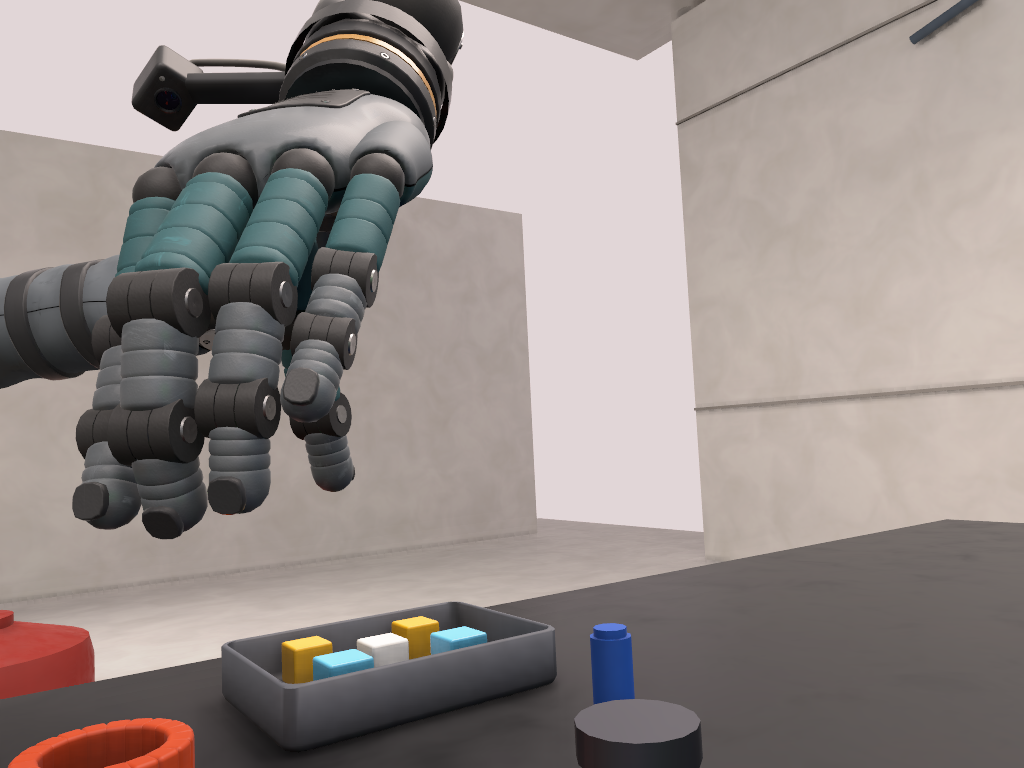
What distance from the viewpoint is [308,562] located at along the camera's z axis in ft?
23.344

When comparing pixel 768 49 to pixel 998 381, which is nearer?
pixel 998 381

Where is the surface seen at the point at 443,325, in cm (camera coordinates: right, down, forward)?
(-71.6, -61.2, 816.3)

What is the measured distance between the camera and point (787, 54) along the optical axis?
18.664ft

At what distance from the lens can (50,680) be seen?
4.621 ft

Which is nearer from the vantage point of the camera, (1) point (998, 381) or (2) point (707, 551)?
(1) point (998, 381)

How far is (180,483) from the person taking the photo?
0.174 m

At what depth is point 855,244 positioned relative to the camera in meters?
5.248

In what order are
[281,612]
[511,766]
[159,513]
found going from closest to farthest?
[159,513] < [511,766] < [281,612]

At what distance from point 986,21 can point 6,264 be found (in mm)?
6903

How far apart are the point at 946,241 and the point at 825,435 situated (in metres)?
1.471

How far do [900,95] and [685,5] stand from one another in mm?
2218

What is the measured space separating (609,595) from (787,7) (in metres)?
6.047

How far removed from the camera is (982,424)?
15.057 ft

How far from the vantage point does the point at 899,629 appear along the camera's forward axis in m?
0.592

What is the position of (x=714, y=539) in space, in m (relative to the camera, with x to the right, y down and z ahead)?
(1.612, 1.238, 6.216)

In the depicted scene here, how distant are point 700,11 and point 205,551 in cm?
608.2

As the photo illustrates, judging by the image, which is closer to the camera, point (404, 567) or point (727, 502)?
point (727, 502)

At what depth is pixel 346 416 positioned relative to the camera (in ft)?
0.963

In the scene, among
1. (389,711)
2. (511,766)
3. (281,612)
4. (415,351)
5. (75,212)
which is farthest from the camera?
(415,351)

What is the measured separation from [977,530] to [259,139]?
3.905 feet

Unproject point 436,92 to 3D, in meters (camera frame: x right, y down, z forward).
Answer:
(-0.029, -0.114, 0.304)

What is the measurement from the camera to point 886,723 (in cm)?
40.7
